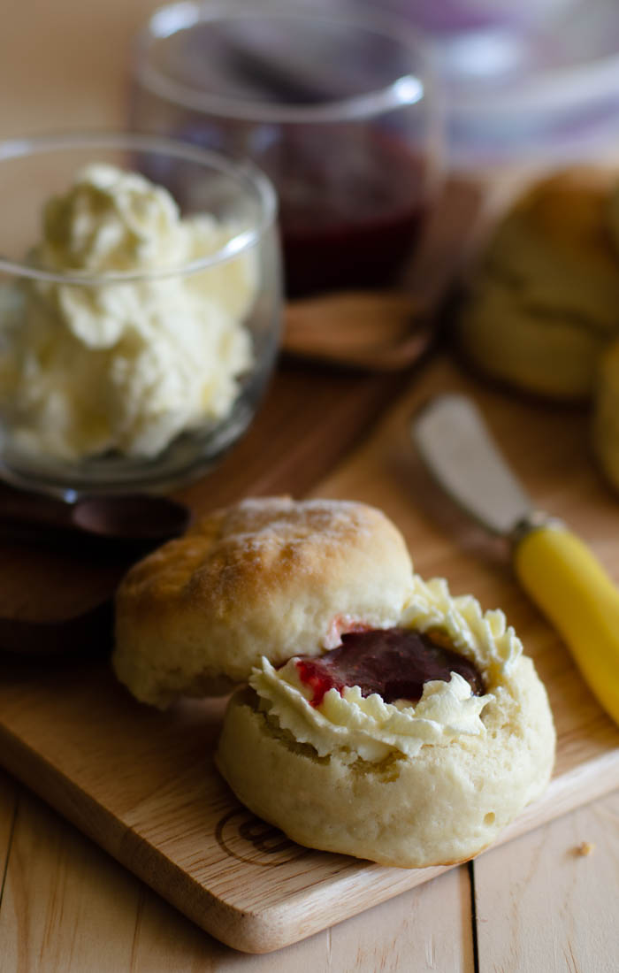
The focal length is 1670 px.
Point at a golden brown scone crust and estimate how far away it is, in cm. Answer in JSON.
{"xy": [255, 593], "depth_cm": 31.8}
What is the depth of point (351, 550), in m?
0.33
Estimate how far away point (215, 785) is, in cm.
32.9
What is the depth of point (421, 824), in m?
0.30
